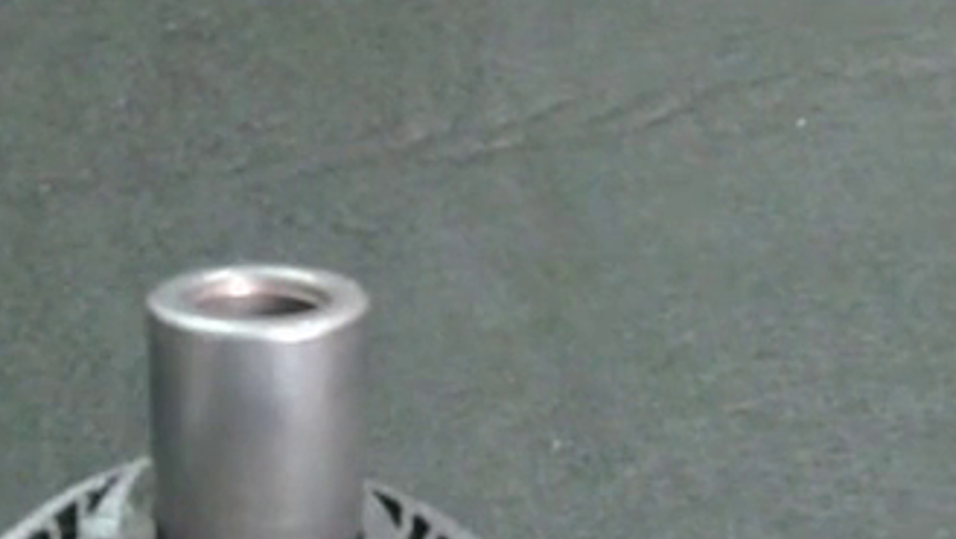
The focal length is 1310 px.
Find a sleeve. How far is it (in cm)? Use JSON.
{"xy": [260, 467], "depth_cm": 11.4}
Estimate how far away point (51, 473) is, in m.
0.274
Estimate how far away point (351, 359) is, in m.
0.116
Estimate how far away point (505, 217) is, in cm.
30.8
